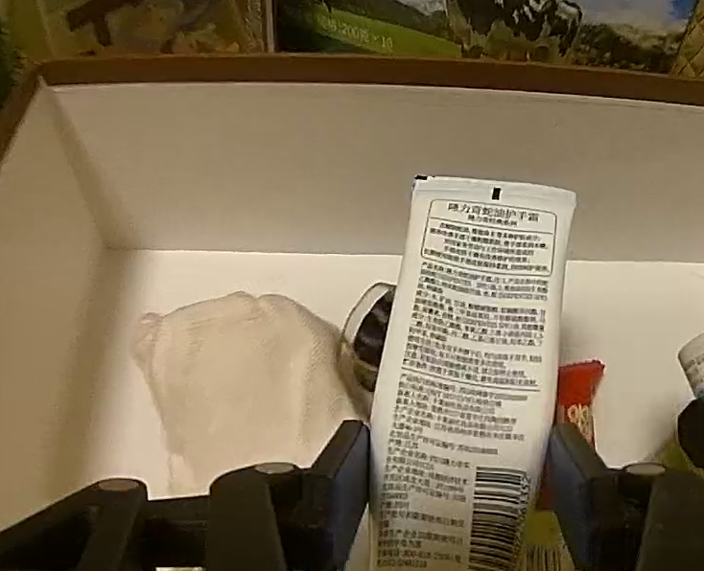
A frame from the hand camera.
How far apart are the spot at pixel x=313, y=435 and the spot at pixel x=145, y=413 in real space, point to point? 3.6 in or so.
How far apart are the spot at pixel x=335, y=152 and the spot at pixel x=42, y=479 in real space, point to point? 7.0 in or so.
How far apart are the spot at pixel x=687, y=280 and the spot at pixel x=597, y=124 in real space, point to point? 4.5 in or so.
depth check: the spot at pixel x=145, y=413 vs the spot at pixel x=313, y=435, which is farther The spot at pixel x=145, y=413 is more distant.
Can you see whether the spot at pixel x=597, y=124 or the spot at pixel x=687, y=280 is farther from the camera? The spot at pixel x=687, y=280, it's more distant.
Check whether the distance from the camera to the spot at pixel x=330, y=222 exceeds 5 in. yes
